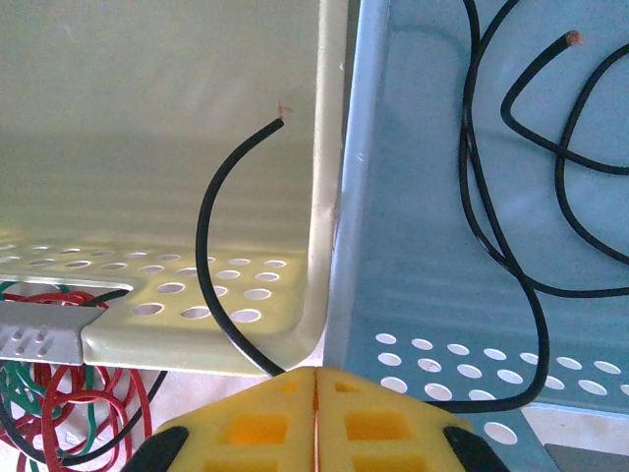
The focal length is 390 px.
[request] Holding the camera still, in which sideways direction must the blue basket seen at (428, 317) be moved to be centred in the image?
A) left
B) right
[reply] A
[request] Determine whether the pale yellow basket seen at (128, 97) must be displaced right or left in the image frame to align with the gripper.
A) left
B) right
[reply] B
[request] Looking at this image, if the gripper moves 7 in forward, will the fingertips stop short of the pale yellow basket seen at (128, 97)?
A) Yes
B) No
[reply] B
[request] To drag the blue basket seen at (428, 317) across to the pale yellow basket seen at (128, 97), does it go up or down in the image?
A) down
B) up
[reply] B
